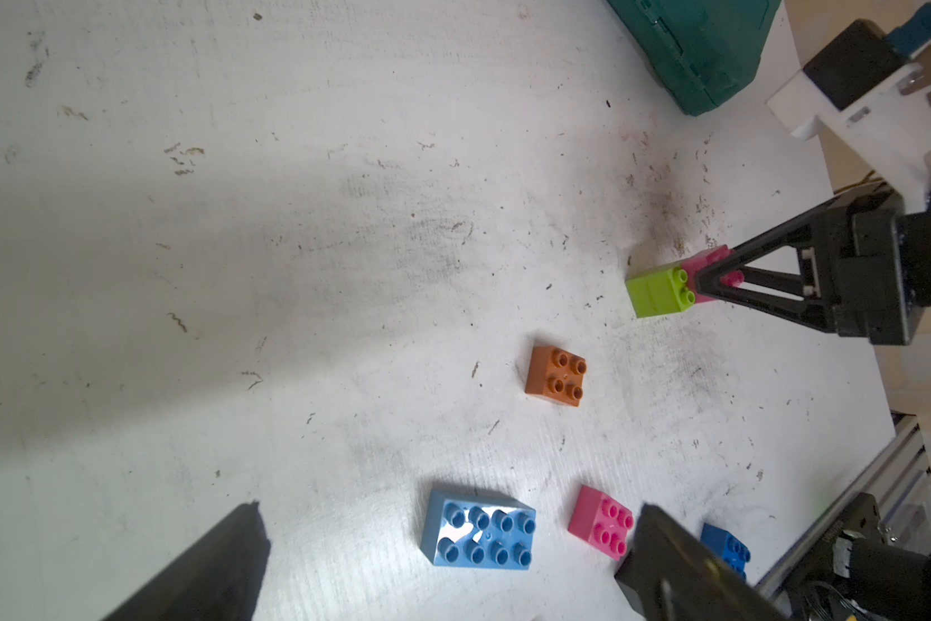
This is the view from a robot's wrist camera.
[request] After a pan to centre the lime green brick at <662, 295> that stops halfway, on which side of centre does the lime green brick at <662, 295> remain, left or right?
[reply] right
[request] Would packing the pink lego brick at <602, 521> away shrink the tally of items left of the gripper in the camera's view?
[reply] no
